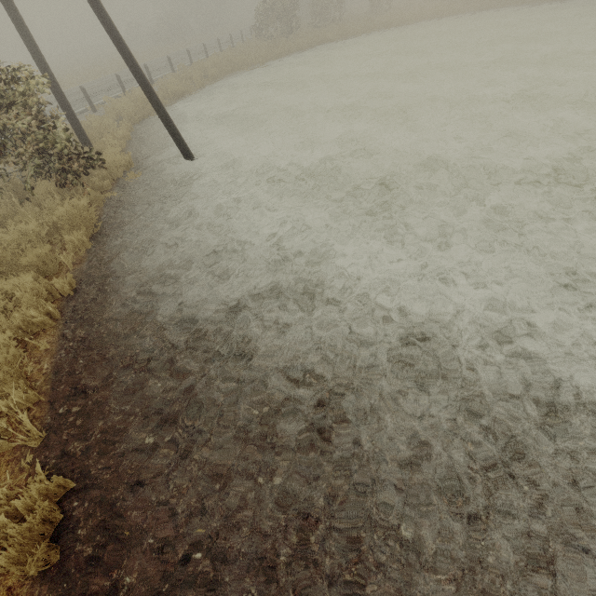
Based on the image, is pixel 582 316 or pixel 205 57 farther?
pixel 205 57

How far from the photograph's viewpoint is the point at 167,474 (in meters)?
2.81

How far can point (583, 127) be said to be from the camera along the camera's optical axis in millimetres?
7398

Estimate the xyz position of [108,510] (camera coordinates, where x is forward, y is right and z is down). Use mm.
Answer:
(2646, -1683, 1890)

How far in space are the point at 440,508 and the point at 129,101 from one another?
1793 centimetres

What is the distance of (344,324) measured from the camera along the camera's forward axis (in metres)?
3.87

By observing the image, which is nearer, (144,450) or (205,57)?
(144,450)

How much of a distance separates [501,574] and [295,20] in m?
33.2

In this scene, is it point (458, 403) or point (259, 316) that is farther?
point (259, 316)

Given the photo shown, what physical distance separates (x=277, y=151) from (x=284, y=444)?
8.04m

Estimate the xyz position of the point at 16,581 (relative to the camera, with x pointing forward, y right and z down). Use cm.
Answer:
(237, -224, 225)

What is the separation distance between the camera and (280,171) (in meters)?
7.55

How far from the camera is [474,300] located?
3.92 m

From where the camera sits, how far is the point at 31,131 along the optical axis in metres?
6.44

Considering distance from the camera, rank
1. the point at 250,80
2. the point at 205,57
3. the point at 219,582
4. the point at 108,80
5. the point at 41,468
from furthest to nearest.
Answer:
the point at 205,57 → the point at 108,80 → the point at 250,80 → the point at 41,468 → the point at 219,582

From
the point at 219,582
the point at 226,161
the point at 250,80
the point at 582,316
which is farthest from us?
the point at 250,80

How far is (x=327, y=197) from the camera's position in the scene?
634cm

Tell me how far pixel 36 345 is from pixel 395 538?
4946 millimetres

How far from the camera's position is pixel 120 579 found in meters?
2.31

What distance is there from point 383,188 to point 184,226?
167 inches

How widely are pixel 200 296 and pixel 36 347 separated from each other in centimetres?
230

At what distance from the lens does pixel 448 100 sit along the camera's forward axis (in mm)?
10117

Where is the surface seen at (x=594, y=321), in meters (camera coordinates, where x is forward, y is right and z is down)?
(3.50, 3.48, 0.28)
